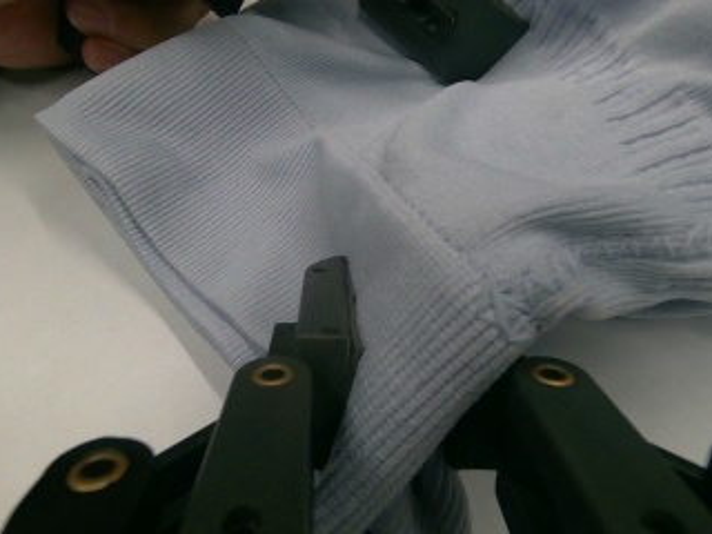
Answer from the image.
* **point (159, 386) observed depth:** 11.5 centimetres
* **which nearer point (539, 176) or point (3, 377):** point (539, 176)
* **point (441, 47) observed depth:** 11.2 centimetres
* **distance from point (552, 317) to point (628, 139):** 3.9 centimetres
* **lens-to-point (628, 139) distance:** 8.8 centimetres
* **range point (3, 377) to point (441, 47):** 13.2 centimetres
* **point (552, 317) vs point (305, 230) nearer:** point (552, 317)
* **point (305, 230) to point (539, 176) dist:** 5.2 centimetres
